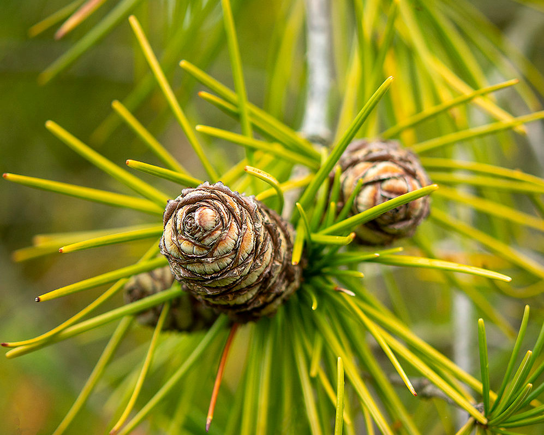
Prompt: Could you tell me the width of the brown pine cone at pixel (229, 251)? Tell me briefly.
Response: My estimate is 1.0 inches.

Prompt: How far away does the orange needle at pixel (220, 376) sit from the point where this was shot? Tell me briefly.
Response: It's 4.8 inches away.

